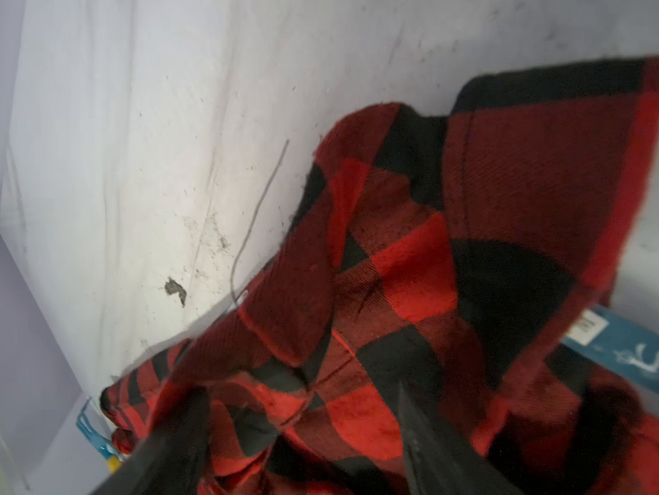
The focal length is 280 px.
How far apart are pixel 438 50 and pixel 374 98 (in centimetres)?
2.7

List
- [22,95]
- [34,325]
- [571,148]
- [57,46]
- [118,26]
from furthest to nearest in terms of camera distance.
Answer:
[34,325] > [22,95] > [57,46] > [118,26] > [571,148]

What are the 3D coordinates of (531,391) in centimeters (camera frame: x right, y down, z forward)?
(7.5, 5.1, 11.5)

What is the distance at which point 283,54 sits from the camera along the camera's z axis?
0.130 metres

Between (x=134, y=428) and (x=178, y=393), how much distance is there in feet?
1.287

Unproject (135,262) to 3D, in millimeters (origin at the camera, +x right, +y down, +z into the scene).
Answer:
(-195, 15, 258)

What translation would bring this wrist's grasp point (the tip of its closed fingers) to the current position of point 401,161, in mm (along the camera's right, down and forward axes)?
(36, -77, 6)

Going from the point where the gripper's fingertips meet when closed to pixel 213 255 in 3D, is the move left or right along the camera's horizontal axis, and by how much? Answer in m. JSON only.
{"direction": "left", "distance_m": 0.076}

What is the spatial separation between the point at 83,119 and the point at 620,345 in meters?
0.368

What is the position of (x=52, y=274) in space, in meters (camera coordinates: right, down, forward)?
(-0.445, 0.040, 0.399)

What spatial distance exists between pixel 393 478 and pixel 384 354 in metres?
0.082

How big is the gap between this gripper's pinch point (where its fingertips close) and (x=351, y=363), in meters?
0.074

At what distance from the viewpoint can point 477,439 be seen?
98mm

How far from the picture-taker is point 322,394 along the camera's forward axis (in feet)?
0.587

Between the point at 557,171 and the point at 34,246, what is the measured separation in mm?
629

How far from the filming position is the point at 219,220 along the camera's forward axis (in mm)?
185

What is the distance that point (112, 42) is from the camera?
0.595 ft

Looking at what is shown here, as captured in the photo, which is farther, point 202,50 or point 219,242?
point 219,242

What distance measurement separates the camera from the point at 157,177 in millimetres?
203

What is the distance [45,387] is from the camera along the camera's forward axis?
503 millimetres

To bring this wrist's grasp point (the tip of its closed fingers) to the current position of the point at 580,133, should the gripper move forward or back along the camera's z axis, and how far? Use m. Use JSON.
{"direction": "back", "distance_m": 0.026}

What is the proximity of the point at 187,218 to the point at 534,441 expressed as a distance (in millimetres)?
225

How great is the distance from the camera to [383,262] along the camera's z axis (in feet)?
0.444

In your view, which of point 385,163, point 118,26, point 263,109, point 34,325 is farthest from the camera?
point 34,325

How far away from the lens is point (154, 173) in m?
0.203

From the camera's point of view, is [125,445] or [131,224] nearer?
[131,224]
